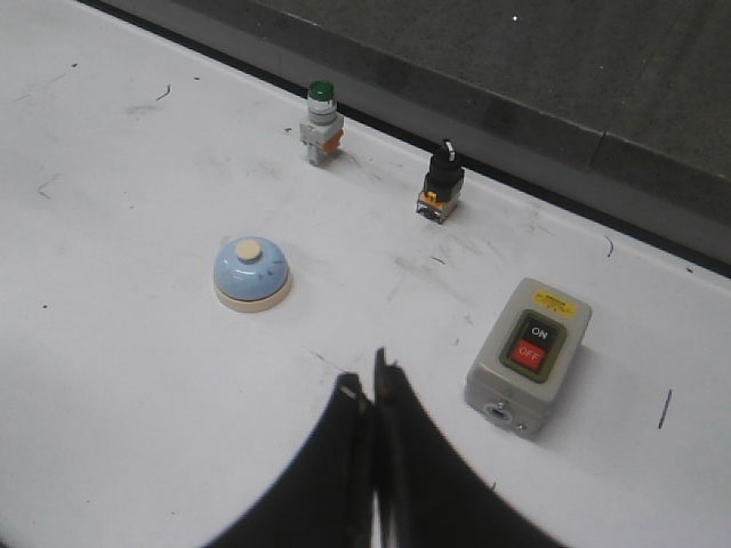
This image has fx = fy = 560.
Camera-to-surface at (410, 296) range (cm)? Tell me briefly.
Approximately 47.1 cm.
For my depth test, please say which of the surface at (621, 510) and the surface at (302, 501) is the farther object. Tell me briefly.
The surface at (621, 510), by depth.
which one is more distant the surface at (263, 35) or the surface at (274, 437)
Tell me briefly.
The surface at (263, 35) is further away.
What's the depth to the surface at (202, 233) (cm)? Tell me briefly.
50.3 cm.
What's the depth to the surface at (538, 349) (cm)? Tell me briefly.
It's 37.9 cm away.
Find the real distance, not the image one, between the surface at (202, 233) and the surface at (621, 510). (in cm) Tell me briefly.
It comes to 38.6 cm.
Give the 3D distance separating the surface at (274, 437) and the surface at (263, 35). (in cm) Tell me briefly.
Approximately 44.2 cm.
